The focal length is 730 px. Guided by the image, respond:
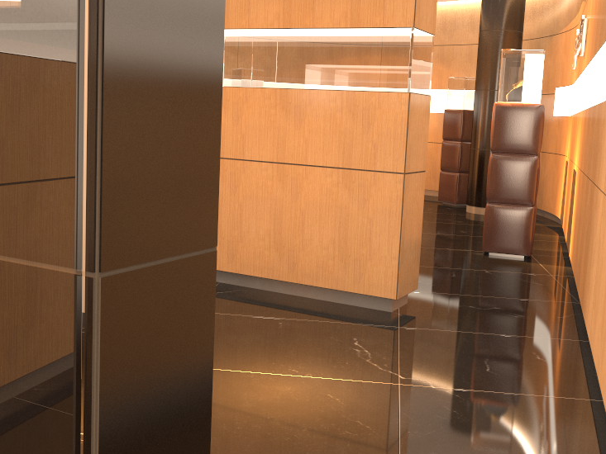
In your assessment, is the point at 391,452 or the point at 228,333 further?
the point at 228,333

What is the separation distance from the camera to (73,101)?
1.37m

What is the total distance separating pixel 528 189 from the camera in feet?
22.7

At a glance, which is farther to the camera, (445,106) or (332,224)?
(445,106)

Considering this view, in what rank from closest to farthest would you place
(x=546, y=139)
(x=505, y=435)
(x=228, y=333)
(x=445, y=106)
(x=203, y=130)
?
(x=203, y=130) → (x=505, y=435) → (x=228, y=333) → (x=546, y=139) → (x=445, y=106)

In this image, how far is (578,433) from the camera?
3059mm

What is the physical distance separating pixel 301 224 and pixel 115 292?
142 inches

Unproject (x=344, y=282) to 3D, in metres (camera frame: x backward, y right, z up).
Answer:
(-4.96, 0.28, -0.38)

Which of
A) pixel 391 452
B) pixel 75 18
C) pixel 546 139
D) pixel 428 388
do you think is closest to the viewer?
pixel 75 18

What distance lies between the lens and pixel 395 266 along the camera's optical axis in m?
4.77

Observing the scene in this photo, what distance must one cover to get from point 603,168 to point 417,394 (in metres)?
1.72

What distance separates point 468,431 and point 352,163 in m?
2.22

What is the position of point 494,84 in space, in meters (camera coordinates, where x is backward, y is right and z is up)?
(-10.14, 2.69, 2.00)

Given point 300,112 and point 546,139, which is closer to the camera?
point 300,112

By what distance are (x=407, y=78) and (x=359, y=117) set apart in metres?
0.41

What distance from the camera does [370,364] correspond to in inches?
151

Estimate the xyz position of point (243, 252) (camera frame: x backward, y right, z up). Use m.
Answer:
(-5.33, -0.43, -0.18)

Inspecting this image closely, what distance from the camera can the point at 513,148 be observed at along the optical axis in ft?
22.7

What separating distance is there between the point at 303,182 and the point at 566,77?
6.05 meters

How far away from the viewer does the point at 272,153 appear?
5.12 meters

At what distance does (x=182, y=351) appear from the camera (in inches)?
67.6

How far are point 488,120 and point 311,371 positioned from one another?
24.3 feet

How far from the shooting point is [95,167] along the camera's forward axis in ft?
4.66
